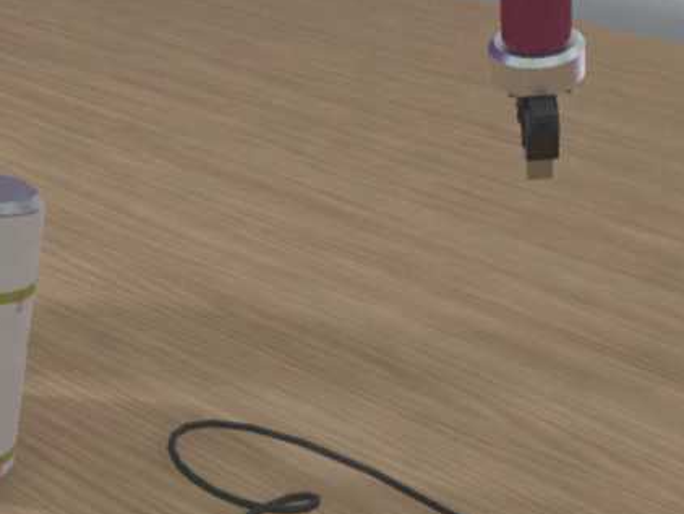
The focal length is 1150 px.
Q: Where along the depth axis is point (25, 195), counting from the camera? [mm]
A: 479mm
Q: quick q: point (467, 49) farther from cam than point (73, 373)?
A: yes
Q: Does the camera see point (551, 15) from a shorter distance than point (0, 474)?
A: no
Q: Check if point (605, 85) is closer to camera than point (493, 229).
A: no
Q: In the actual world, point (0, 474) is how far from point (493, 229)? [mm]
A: 707mm
